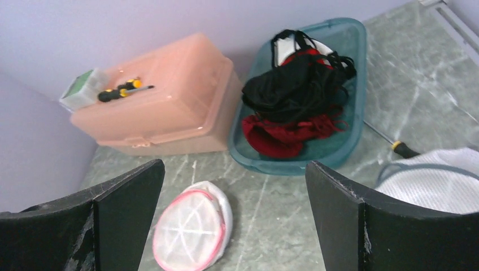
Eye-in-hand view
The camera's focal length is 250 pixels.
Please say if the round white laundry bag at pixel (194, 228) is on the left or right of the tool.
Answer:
Left.
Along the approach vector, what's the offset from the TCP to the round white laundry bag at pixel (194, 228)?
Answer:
Approx. 7.9 cm.
